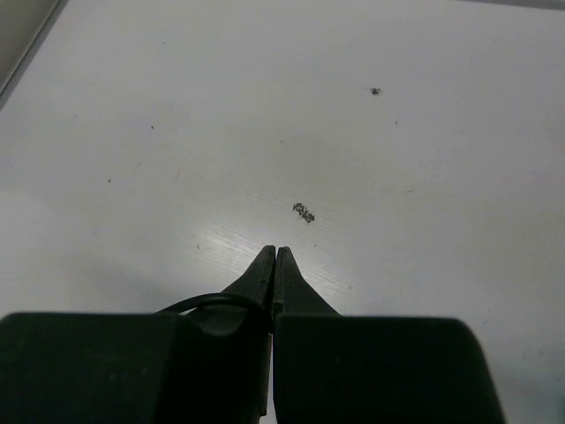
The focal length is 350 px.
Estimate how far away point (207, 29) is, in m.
0.501
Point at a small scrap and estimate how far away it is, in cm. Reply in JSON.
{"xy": [306, 215], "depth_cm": 38.5}
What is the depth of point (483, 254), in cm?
33.1
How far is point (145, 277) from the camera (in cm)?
41.2
